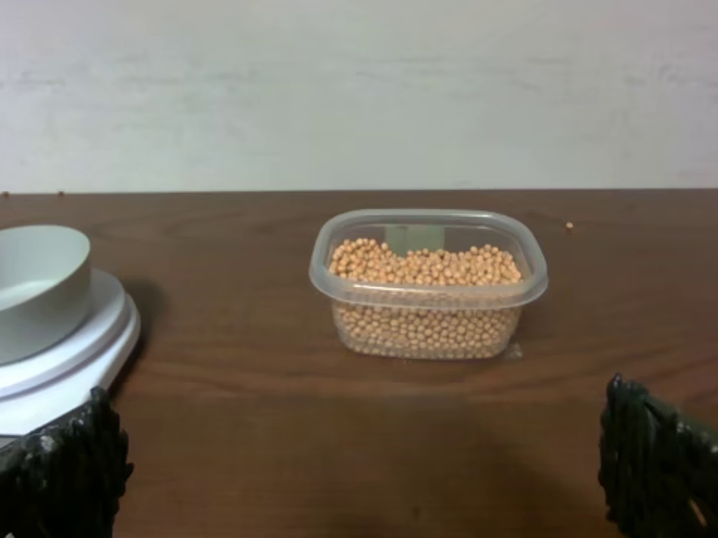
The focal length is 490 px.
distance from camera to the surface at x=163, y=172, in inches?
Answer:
24.0in.
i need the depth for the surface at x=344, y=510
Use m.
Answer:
0.259m.
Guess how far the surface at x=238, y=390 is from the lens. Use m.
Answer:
0.334m.
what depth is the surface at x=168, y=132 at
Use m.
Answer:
0.584m.
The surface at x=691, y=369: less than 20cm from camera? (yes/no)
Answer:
No.
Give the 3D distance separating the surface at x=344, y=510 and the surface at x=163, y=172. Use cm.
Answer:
49.5cm.
